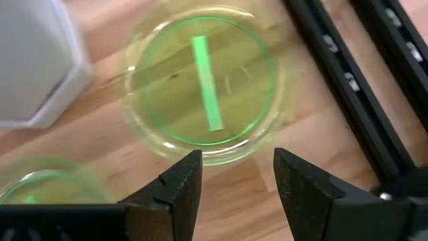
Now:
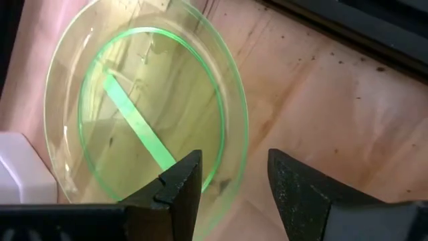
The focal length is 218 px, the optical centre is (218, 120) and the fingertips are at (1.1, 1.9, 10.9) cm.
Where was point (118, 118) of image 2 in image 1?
[191, 65]
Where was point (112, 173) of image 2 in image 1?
[160, 97]
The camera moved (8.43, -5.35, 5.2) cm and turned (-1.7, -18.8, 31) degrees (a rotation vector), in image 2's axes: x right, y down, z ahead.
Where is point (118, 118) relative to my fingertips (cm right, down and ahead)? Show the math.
Same point in image 1: (191, 65)
Lens distortion: small
With the camera's turn undone = (191, 65) rotated by (1.7, 18.8, -31) degrees = (233, 62)
Disparity in x = 233 - 118 = 115 px
Pixels from centre = 233 - 218 = 15 px
Depth = (focal length * move right - pixels from centre * move ahead) / disparity = (218 * 8.43 - 15 * 5.2) / 115 = (1837.74 - 78) / 115 = 1759.74 / 115 = 15.3 cm
Right of the camera = (x - centre x) * depth / focal length = (118 - 218) * 15.3 / 218 = -7.0 cm
Down from the camera = (y - centre y) * depth / focal length = (118 - 120) * 15.3 / 218 = -0.1 cm
Offset = (right, down, depth) - fingertips = (-7.0, -0.1, 15.3) - (1.1, 1.9, 10.9) = (-8.1, -2.0, 4.4) cm
Between the fingers? no
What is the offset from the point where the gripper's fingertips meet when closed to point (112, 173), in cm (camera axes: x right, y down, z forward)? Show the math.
Same point in image 1: (160, 97)
Lens distortion: small
With the camera's turn undone = (160, 97) rotated by (1.7, 18.8, -31) degrees = (224, 105)
Disparity in x = 224 - 112 = 112 px
Pixels from centre = 224 - 218 = 6 px
Depth = (focal length * move right - pixels from centre * move ahead) / disparity = (218 * 8.43 - 6 * 5.2) / 112 = (1837.74 - 31.2) / 112 = 1806.54 / 112 = 16.1 cm
Right of the camera = (x - centre x) * depth / focal length = (112 - 218) * 16.1 / 218 = -7.8 cm
Down from the camera = (y - centre y) * depth / focal length = (173 - 120) * 16.1 / 218 = 3.9 cm
Offset = (right, down, depth) - fingertips = (-7.8, 3.9, 16.1) - (1.1, 1.9, 10.9) = (-8.9, 2.0, 5.2) cm
Between the fingers? no
